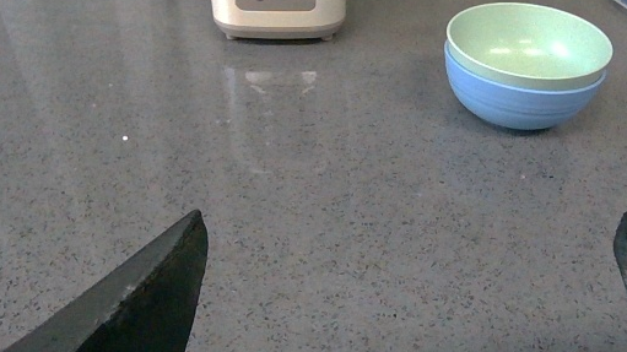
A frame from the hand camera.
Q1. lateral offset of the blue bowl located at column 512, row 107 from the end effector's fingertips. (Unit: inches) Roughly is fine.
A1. I need to move sideways to line up with the blue bowl located at column 512, row 107, and the move is 4 inches to the right.

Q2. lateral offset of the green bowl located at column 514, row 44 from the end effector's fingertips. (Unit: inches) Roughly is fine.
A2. I need to move sideways to line up with the green bowl located at column 514, row 44, and the move is 6 inches to the right.

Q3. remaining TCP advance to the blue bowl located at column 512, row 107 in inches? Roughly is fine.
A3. In the gripper's forward direction, the gap from the tips to the blue bowl located at column 512, row 107 measures 10 inches.

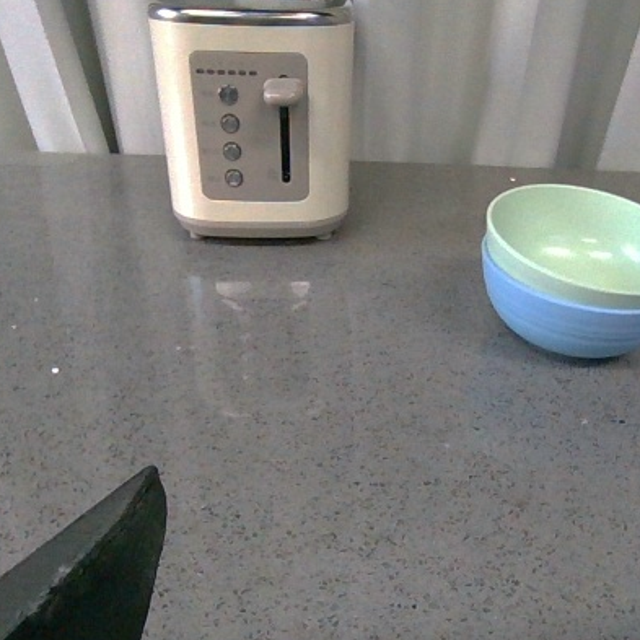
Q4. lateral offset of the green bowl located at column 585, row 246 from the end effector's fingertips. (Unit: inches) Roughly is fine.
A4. I need to move sideways to line up with the green bowl located at column 585, row 246, and the move is 6 inches to the right.

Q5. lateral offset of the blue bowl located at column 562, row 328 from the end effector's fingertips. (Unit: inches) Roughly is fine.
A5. I need to move sideways to line up with the blue bowl located at column 562, row 328, and the move is 4 inches to the right.

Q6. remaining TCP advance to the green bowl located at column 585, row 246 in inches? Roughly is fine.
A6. In the gripper's forward direction, the gap from the tips to the green bowl located at column 585, row 246 measures 15 inches.

